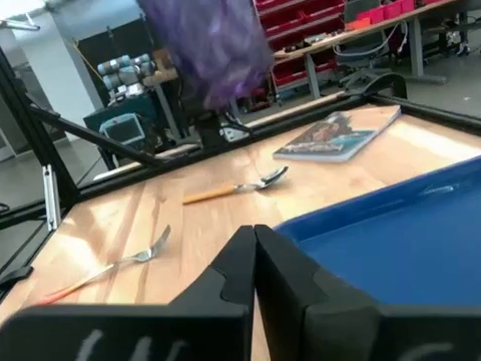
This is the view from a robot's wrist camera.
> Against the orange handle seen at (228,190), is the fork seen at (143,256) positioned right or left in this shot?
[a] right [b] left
b
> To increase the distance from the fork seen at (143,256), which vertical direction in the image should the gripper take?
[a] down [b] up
b
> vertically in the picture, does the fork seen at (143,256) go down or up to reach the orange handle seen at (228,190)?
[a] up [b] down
a
